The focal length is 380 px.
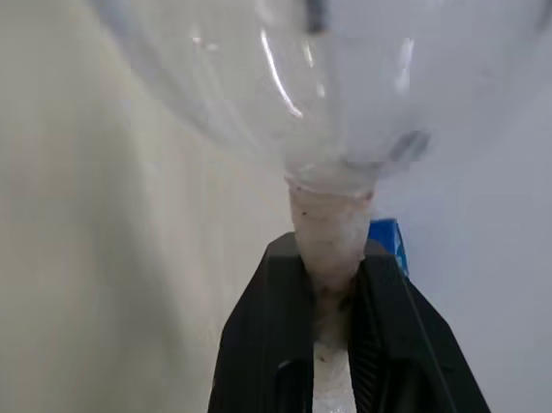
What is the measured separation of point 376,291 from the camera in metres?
0.067

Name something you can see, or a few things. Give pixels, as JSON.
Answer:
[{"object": "bowl", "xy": [334, 73]}]

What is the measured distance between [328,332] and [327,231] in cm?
2.8

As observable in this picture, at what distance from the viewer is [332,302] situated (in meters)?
0.074

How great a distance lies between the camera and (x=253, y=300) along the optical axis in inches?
2.55

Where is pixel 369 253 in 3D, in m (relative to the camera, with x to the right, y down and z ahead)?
(0.020, 0.010, 0.081)

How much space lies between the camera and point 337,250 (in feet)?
0.226

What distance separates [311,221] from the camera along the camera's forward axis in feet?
0.209

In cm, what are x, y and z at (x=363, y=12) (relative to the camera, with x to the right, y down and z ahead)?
(3.2, -7.1, 13.7)

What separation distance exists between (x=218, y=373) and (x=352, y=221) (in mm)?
33

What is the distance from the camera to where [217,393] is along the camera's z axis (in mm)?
57

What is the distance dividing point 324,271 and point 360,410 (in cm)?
2.5

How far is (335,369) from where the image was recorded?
88 millimetres

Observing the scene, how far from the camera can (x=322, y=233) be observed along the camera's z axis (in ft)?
0.216
